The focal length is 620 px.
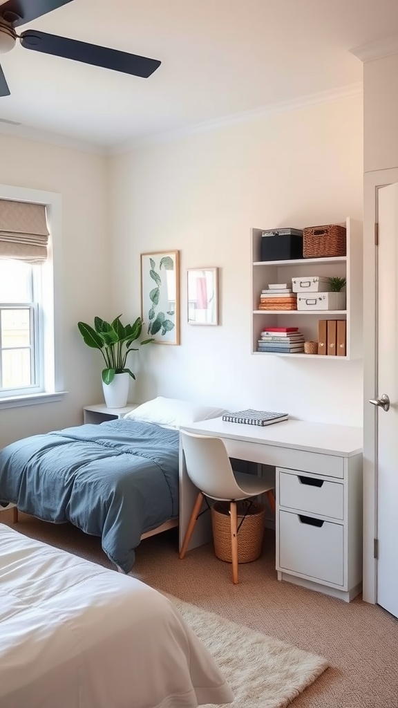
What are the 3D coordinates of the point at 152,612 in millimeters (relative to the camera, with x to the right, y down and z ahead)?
(-133, 735, 1772)

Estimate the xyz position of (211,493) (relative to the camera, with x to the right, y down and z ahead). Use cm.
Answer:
(7, 76, 338)

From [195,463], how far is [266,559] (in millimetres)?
743

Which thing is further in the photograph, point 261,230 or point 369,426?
point 261,230

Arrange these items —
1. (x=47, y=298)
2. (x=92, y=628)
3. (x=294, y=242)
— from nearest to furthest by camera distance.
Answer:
(x=92, y=628) → (x=294, y=242) → (x=47, y=298)

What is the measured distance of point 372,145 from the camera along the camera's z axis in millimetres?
2914

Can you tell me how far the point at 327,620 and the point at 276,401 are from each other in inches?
59.4

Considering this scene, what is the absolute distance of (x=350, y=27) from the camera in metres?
2.80

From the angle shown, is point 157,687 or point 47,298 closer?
point 157,687

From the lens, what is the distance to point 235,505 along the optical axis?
332cm

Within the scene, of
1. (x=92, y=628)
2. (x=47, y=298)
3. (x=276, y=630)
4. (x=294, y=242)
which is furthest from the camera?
(x=47, y=298)

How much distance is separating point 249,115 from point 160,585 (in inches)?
115

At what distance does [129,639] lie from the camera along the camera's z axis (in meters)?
1.67

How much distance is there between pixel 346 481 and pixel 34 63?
2.64 metres

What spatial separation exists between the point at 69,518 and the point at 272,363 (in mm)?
1588

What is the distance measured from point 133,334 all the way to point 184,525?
5.59ft

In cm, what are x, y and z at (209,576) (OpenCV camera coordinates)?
(5, 119, 335)

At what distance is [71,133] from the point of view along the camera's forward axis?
15.0ft

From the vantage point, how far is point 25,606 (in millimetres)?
1701

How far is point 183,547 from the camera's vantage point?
357 centimetres

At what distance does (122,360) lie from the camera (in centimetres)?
500

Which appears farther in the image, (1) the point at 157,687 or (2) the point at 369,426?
(2) the point at 369,426

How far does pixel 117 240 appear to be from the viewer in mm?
5055
